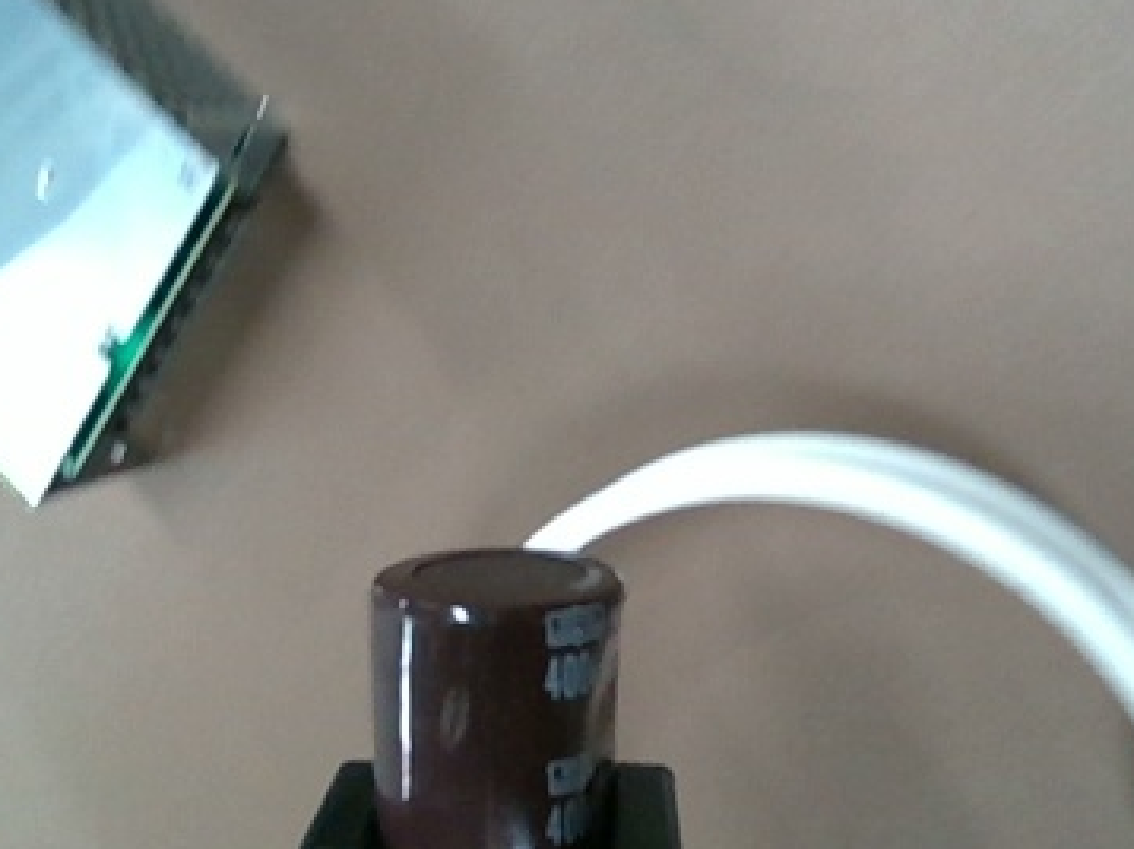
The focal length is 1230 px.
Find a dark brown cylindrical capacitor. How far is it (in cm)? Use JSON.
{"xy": [492, 644], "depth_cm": 13.5}
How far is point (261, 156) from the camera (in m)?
0.274
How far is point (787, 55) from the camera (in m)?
0.232
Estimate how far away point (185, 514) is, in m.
0.318
